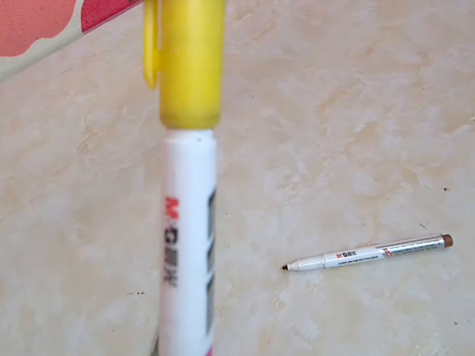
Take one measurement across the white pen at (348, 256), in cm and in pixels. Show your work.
True size ≈ 13.5 cm
Edges: (281, 268), (452, 239)
Apparent size = √((452 − 281)² + (268 − 239)²) = 173 px
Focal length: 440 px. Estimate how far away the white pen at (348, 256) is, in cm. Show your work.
Distance = focal length × true size / apparent size = 440 × 13.5 / 173 = 34.3 cm
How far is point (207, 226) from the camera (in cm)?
7.3
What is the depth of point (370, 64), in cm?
51.5
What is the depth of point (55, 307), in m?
0.361
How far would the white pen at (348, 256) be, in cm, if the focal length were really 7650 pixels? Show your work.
Distance = focal length × true size / apparent size = 7650 × 13.5 / 173 = 597.0 cm
